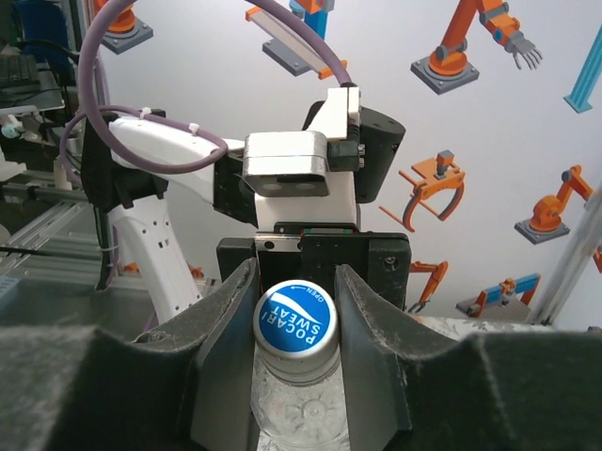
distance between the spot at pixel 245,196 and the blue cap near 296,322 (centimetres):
21.2
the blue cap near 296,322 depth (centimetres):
12.0
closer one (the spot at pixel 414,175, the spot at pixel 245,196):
spot at pixel 245,196
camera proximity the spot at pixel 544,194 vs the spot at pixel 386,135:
spot at pixel 386,135
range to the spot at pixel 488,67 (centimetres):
65.3
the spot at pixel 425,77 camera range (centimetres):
66.1
